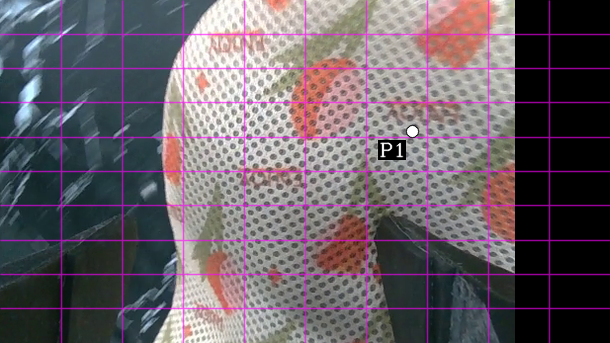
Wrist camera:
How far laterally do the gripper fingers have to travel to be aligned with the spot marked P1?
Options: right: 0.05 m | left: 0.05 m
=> right: 0.05 m
